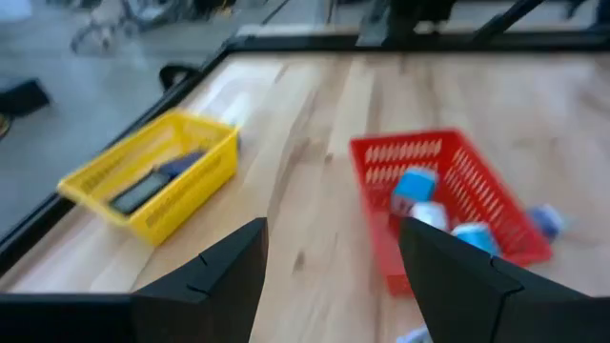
If you want to line up with the red basket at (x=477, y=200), is it a left or a right move? -> right
How far is it, along the gripper's heading, from the fingertips to the red basket? -> roughly 14.0 cm
